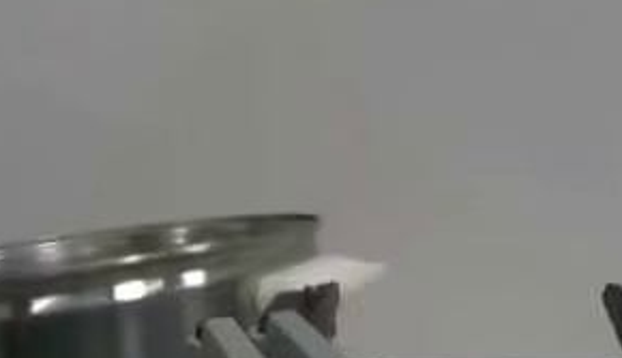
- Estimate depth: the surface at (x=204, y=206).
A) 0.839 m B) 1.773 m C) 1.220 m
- A) 0.839 m
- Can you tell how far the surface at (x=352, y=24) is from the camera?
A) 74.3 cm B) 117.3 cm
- A) 74.3 cm
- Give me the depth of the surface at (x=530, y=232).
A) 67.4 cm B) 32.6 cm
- A) 67.4 cm
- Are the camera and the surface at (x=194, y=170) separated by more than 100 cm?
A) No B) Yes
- A) No
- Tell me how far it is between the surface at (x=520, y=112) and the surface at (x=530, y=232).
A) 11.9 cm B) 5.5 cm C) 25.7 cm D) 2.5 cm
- A) 11.9 cm
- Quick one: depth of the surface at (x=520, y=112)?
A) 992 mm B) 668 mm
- B) 668 mm
